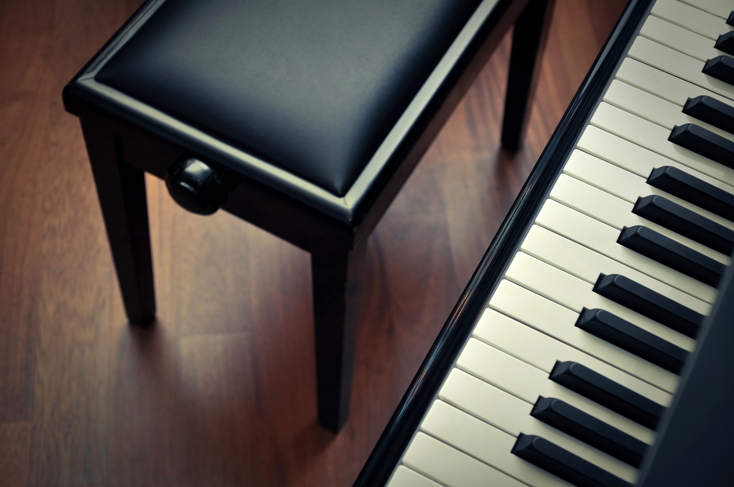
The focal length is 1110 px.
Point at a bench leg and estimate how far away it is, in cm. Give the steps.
Location: (124, 220)
Edge pixels: (96, 123), (147, 323)
Apparent span = sqrt((147 - 96)^2 + (323 - 123)^2) = 206 px
Physical span: about 20.9 cm
Distance from the camera = focal length * physical span / apparent span = 1110 * 20.9 / 206 = 112.6 cm
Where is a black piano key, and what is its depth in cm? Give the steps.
Location: (632, 339)
Edge pixels: (579, 314), (683, 362)
Apparent span = sqrt((683 - 579)^2 + (362 - 314)^2) = 115 px
Physical span: about 8.4 cm
Distance from the camera = focal length * physical span / apparent span = 1110 * 8.4 / 115 = 81.1 cm
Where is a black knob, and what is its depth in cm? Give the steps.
Location: (195, 186)
Edge pixels: (169, 167), (221, 205)
Apparent span = sqrt((221 - 169)^2 + (205 - 167)^2) = 64 px
Physical span: about 5.5 cm
Distance from the camera = focal length * physical span / apparent span = 1110 * 5.5 / 64 = 95.4 cm
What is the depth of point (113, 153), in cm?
102.9
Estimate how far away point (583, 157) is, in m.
0.872
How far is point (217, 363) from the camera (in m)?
1.300
